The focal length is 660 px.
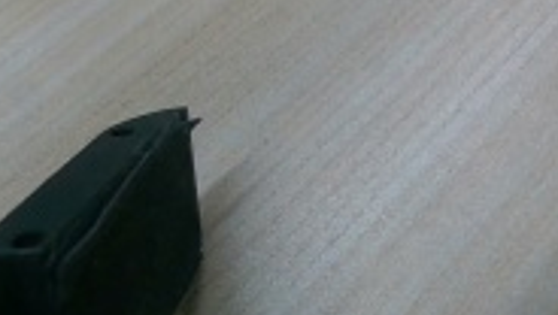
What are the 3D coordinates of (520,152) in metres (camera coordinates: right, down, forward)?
(0.040, -0.001, 0.105)

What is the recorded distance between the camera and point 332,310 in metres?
0.10

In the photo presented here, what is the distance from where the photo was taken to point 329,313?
100 millimetres

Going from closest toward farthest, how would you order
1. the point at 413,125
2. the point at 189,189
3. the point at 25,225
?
the point at 25,225 → the point at 189,189 → the point at 413,125

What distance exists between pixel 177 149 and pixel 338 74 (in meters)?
0.04

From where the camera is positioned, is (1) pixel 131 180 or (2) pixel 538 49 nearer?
(1) pixel 131 180

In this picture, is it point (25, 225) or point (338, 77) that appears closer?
point (25, 225)

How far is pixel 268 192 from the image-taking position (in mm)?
110

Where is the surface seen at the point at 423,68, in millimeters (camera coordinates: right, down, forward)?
(26, -16, 115)

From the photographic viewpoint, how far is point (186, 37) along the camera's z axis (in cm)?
12.5

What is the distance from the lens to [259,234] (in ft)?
0.35

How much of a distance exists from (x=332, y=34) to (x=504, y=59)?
32mm

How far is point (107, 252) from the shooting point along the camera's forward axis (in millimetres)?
66

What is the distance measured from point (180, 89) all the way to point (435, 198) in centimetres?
4.9

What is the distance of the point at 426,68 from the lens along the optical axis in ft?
0.38

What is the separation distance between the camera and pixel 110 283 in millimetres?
67

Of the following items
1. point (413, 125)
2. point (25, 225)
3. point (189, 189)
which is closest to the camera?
point (25, 225)

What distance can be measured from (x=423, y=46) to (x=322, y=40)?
1.8cm

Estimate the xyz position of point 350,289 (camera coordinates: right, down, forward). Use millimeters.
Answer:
(11, 20, 101)

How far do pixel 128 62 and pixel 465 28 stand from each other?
6.2 centimetres

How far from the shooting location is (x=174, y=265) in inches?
3.50

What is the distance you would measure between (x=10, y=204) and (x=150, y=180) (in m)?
0.05

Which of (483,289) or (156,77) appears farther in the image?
(156,77)
